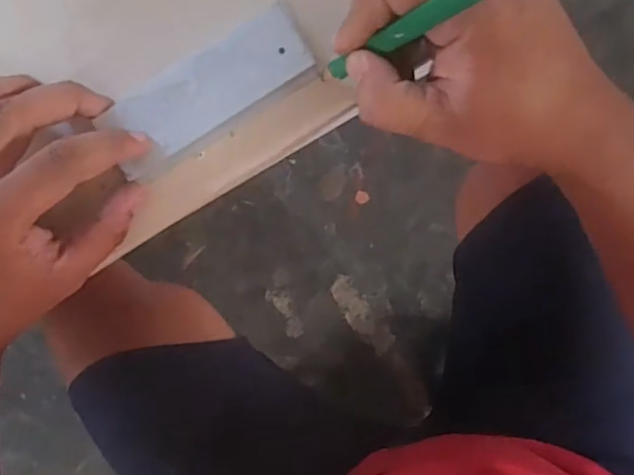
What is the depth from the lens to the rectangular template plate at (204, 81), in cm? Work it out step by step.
Edge pixels: (122, 165), (306, 43)
True size across the line of sight ≈ 11.9 cm
Apparent size = sqrt((306 - 122)^2 + (165 - 43)^2) = 221 px
Focal length ≈ 600 px
Depth = focal length * true size / apparent size = 600 * 11.9 / 221 = 32.3 cm
